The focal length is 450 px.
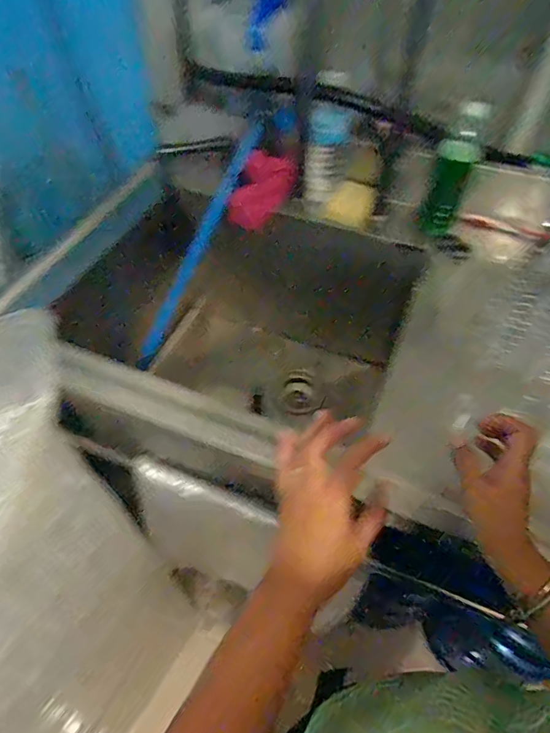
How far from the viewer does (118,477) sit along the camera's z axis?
85.7cm

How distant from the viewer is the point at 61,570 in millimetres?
523

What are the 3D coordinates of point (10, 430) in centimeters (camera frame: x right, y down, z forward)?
(-22.0, 5.3, 37.6)

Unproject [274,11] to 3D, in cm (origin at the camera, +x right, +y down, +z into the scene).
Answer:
(-0.1, -52.0, 66.4)

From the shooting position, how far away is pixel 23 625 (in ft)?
1.73

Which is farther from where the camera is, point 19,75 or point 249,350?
point 249,350

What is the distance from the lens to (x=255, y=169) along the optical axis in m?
0.83

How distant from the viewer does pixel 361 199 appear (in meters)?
0.78

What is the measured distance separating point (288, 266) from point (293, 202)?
136mm

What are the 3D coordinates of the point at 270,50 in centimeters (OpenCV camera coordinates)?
(-0.7, -49.1, 70.3)

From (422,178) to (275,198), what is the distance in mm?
270

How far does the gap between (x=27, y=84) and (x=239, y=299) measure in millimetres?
522

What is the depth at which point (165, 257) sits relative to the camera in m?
0.97

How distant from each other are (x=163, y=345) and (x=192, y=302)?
0.13 m

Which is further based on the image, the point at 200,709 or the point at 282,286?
the point at 282,286

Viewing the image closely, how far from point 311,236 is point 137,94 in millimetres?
397

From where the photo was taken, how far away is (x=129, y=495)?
870 millimetres

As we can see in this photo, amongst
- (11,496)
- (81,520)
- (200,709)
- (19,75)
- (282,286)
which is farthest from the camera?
(282,286)

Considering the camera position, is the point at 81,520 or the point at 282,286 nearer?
the point at 81,520

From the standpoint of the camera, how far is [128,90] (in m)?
0.80

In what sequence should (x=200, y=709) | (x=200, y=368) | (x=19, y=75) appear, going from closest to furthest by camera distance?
(x=200, y=709)
(x=19, y=75)
(x=200, y=368)

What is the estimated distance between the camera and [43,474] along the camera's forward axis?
17.04 inches

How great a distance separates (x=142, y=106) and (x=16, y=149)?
231 mm
